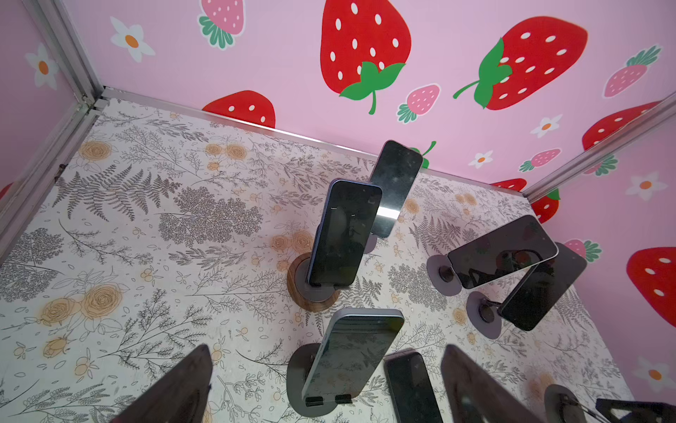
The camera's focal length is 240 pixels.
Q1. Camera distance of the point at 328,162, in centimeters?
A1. 54.7 centimeters.

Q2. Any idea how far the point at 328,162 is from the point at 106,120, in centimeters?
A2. 41.3 centimeters.

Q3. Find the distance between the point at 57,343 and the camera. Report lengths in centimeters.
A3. 27.0 centimeters.

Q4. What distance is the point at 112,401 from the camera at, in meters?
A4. 0.263 meters.

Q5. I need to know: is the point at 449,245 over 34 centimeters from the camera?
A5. Yes.

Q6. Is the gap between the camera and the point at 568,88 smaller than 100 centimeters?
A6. Yes.

